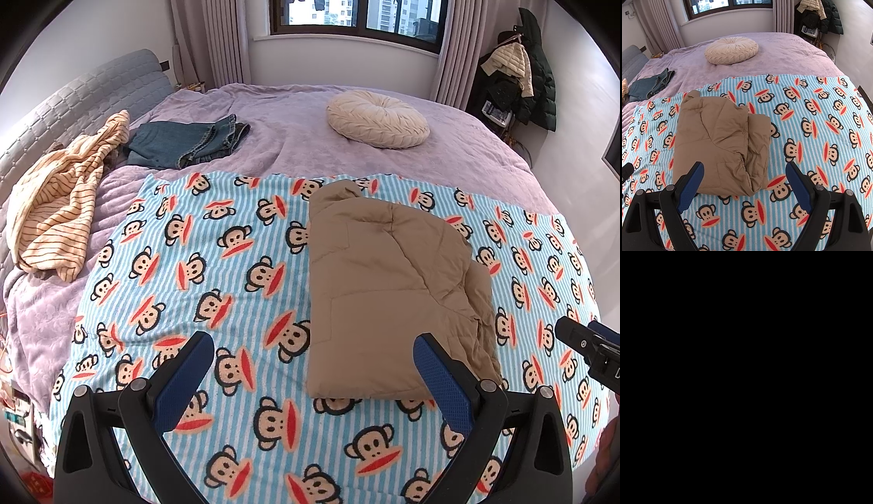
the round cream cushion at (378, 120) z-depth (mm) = 621
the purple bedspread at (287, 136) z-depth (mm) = 728
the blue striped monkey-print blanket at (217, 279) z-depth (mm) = 428
